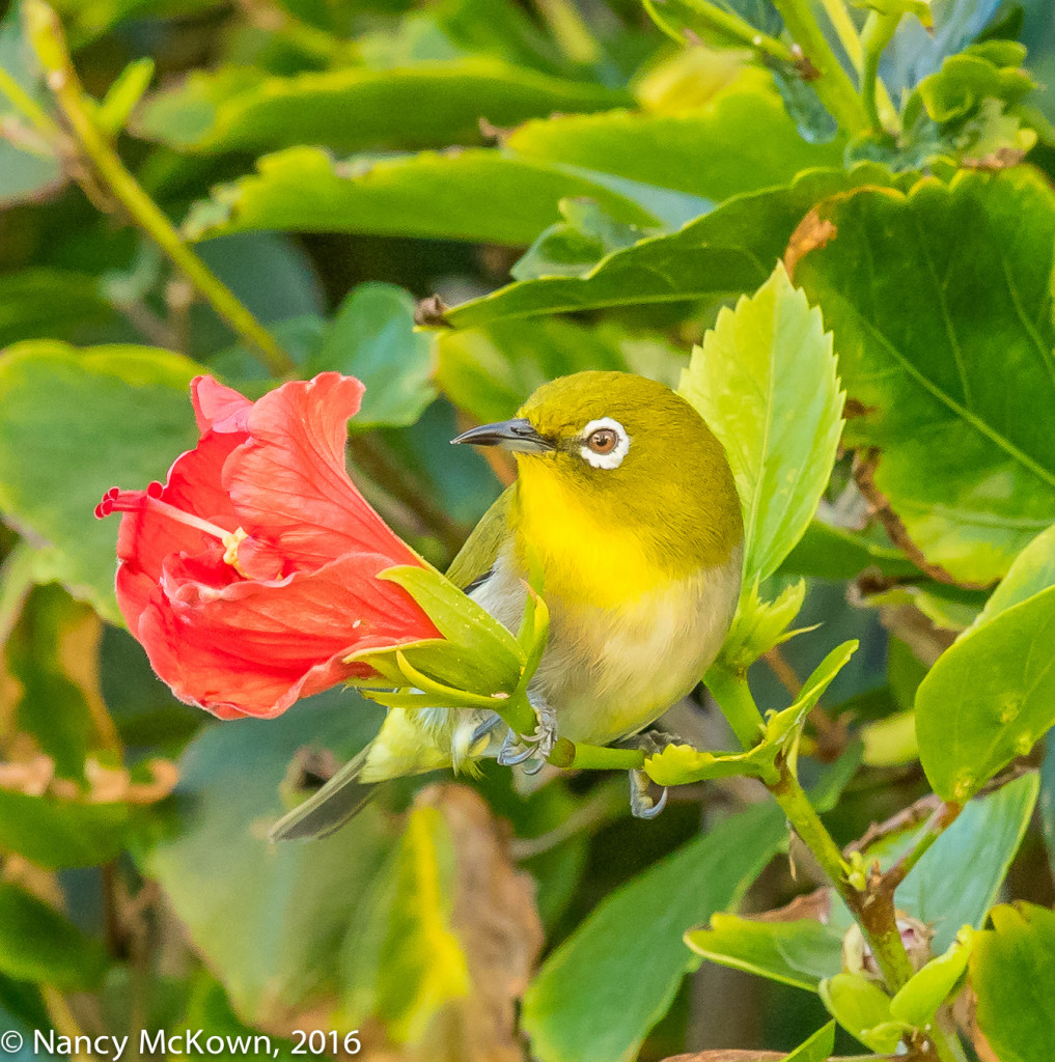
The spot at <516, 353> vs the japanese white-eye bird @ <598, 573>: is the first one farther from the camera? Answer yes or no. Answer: Yes
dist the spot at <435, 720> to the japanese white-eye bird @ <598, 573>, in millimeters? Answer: About 58 millimeters
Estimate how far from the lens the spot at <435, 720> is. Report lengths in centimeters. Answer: About 35.4 centimeters
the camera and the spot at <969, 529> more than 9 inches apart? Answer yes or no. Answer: Yes
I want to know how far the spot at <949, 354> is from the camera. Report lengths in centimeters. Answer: About 33.0 centimeters
